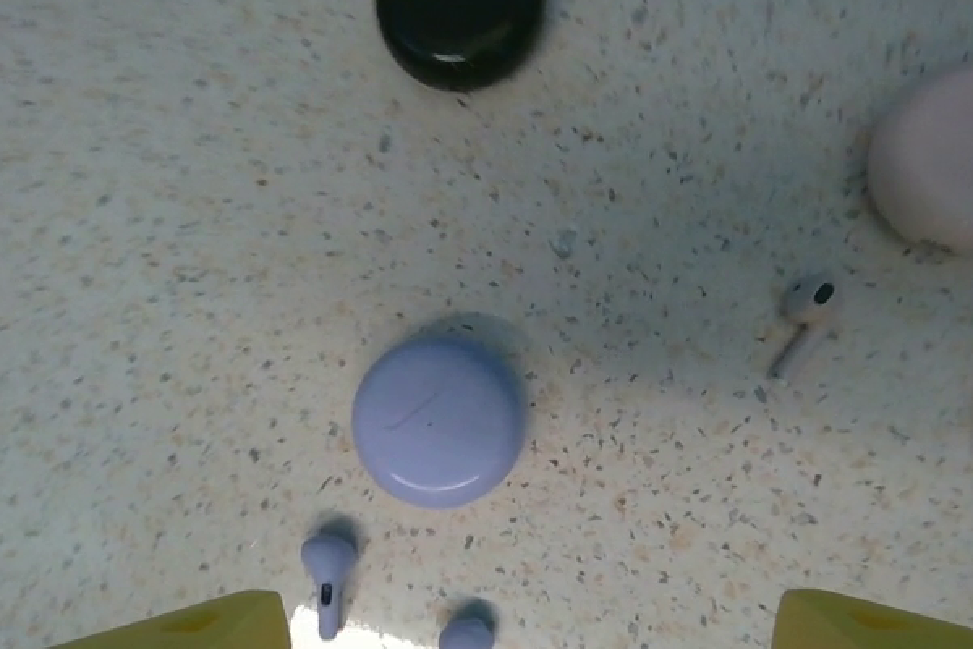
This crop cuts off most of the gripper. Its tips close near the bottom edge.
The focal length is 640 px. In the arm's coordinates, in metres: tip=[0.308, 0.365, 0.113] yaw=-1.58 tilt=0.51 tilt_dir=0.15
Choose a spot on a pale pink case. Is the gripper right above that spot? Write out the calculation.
Pale pink case: pixel (956, 154)
Going straight down, the gripper lands at: (557, 515)
Offset right in the picture ≈ 0.105 m
Offset up in the picture ≈ 0.096 m
Picture right, in the arm's axes = (cos(yaw), sin(yaw)) = (cos(-1.58), sin(-1.58)) = (-0.009, -1.000)
Picture up, in the arm's axes = (-sin(yaw), cos(yaw)) = (1.000, -0.009)
Move = offset right × picture right + offset up × picture up = 0.105 × (-0.009, -1.000) + 0.096 × (1.000, -0.009) = (0.095, -0.106) m
New position = tip + move = (0.308, 0.365) + (0.095, -0.106) = (0.403, 0.259) m
Distance to move = √(0.095² + (-0.106)²) = 0.142 m
Lined up (within 0.02 m)? 0.142 ≥ 0.02, so no
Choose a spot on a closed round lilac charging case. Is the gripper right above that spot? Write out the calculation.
Closed round lilac charging case: pixel (437, 421)
Going straight down, the gripper lands at: (557, 515)
Offset right in the picture ≈ -0.031 m
Offset up in the picture ≈ 0.029 m
Picture right, in the arm's axes = (cos(yaw), sin(yaw)) = (cos(-1.58), sin(-1.58)) = (-0.009, -1.000)
Picture up, in the arm's axes = (-sin(yaw), cos(yaw)) = (1.000, -0.009)
Move = offset right × picture right + offset up × picture up = -0.031 × (-0.009, -1.000) + 0.029 × (1.000, -0.009) = (0.029, 0.031) m
New position = tip + move = (0.308, 0.365) + (0.029, 0.031) = (0.337, 0.396) m
Distance to move = √(0.029² + 0.031²) = 0.042 m
Lined up (within 0.02 m)? 0.042 ≥ 0.02, so no
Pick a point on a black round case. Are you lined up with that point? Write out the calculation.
Black round case: pixel (460, 28)
Going straight down, the gripper lands at: (557, 515)
Offset right in the picture ≈ -0.024 m
Offset up in the picture ≈ 0.138 m
Picture right, in the arm's axes = (cos(yaw), sin(yaw)) = (cos(-1.58), sin(-1.58)) = (-0.009, -1.000)
Picture up, in the arm's axes = (-sin(yaw), cos(yaw)) = (1.000, -0.009)
Move = offset right × picture right + offset up × picture up = -0.024 × (-0.009, -1.000) + 0.138 × (1.000, -0.009) = (0.138, 0.023) m
New position = tip + move = (0.308, 0.365) + (0.138, 0.023) = (0.446, 0.388) m
Distance to move = √(0.138² + 0.023²) = 0.140 m
Lined up (within 0.02 m)? 0.140 ≥ 0.02, so no
